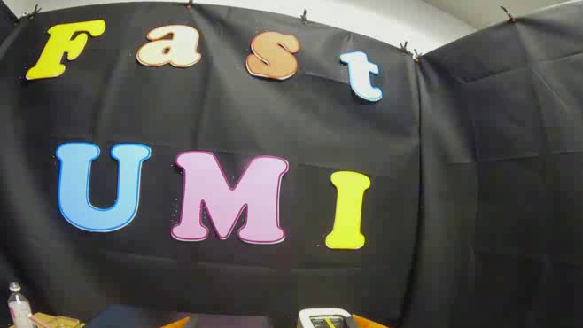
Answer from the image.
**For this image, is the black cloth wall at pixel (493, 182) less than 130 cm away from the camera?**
yes

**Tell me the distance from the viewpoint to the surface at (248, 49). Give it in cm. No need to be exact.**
103 cm

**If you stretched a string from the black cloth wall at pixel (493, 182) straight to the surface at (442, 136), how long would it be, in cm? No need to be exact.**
33 cm

